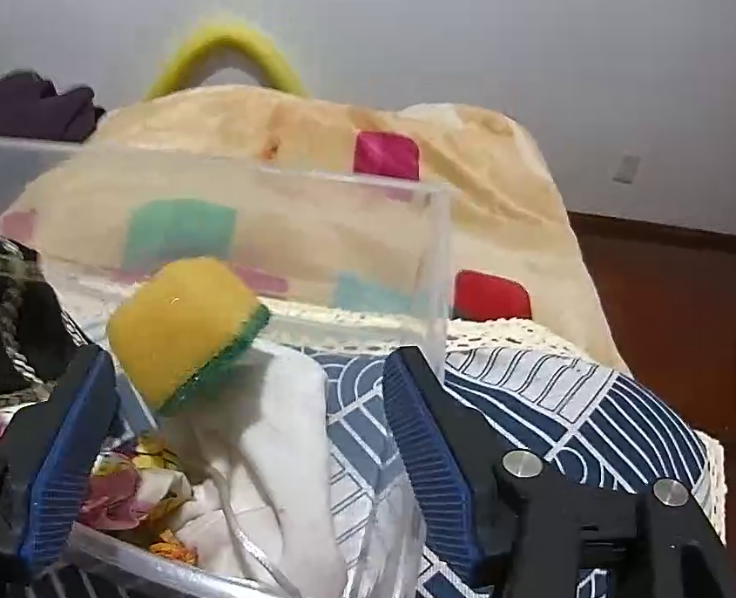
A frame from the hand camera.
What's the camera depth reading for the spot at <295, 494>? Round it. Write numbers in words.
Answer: Six inches.
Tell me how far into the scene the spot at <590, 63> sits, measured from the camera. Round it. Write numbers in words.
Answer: Fifty-five inches.
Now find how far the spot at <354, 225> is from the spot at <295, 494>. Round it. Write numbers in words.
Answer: Five inches.
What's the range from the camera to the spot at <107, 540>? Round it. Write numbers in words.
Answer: Four inches.
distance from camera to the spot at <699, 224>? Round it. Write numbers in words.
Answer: Seventy inches.
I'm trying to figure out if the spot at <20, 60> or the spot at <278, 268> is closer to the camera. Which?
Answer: The spot at <278, 268>.
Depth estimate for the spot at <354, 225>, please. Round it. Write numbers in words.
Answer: Nine inches.
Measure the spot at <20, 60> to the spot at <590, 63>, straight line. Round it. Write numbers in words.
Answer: Sixty-nine inches.
